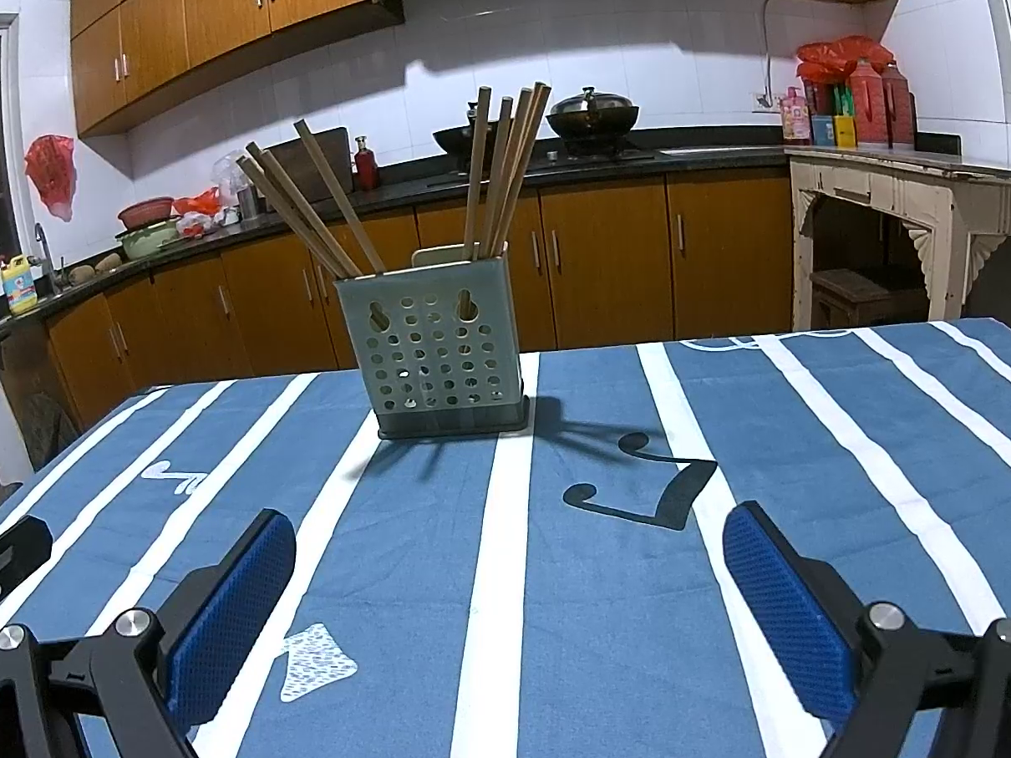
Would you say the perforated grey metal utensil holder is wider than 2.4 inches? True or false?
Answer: True
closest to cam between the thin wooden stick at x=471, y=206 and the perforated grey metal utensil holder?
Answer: thin wooden stick
